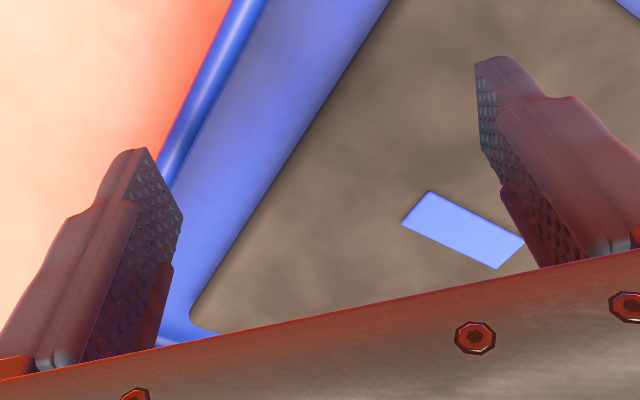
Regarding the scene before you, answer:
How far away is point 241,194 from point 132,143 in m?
0.055

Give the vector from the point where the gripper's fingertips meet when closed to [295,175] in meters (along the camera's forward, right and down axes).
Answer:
(0.072, -0.010, 0.005)

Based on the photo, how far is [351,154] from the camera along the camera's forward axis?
0.218 metres

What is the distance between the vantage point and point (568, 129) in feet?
0.338

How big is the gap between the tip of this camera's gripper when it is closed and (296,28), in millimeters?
70

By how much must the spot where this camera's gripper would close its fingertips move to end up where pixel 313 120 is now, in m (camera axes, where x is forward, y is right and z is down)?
(0.062, -0.002, -0.017)

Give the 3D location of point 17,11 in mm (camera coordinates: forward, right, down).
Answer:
(199, -117, -73)

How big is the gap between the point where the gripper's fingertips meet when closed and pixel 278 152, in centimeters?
8.2

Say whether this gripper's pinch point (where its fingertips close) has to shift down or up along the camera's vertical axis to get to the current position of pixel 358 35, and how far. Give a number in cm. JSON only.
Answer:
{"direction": "up", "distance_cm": 4.9}

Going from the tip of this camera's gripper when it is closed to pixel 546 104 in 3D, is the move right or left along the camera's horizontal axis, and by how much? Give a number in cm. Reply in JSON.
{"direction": "right", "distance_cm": 5.1}

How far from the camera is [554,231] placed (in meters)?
0.105

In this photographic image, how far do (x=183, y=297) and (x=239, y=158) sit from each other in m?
0.099

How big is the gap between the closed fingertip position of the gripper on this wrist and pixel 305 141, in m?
0.065

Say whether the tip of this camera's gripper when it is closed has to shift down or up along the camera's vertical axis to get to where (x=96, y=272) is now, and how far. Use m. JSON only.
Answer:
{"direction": "down", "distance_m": 0.031}

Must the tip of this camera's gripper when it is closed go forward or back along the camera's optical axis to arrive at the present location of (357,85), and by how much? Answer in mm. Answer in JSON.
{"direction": "forward", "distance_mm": 47}

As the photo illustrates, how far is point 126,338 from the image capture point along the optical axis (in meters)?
0.115

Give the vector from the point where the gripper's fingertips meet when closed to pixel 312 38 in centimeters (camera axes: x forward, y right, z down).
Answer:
(5.0, -0.2, -4.8)

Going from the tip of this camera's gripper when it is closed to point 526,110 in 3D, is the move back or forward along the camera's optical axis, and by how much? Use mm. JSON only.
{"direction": "back", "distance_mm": 39}

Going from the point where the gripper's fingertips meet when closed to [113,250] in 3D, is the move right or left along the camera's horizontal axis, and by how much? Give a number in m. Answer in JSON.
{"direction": "left", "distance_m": 0.045}

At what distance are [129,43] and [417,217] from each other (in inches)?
5.67
